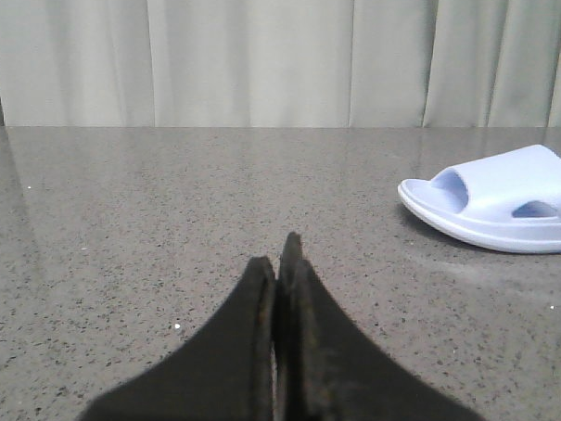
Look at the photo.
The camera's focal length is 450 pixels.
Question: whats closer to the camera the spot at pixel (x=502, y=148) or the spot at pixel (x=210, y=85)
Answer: The spot at pixel (x=502, y=148).

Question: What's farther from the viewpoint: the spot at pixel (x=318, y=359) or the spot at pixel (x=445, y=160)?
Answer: The spot at pixel (x=445, y=160).

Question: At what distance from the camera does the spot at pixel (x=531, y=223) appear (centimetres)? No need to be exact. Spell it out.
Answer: Thirty-four centimetres.

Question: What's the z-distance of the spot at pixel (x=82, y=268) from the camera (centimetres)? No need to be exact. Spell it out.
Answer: Thirty-three centimetres.

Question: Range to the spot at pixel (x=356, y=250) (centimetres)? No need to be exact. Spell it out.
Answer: Thirty-five centimetres.

